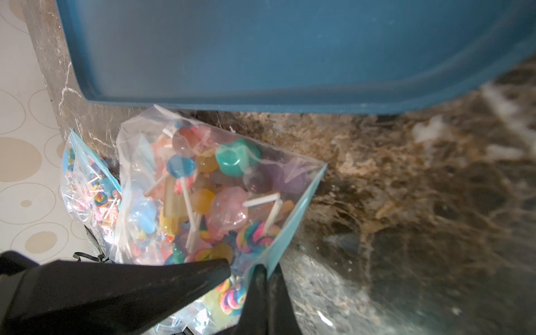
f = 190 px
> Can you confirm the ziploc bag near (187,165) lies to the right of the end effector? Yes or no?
No
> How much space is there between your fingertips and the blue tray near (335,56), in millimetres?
Approximately 95 mm
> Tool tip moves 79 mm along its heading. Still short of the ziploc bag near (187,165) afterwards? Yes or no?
No
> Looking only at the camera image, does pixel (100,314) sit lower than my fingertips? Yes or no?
Yes
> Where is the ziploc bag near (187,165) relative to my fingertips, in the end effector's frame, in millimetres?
47 mm to the left / 39 mm up / 36 mm forward
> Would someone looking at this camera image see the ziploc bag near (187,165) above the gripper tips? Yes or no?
Yes
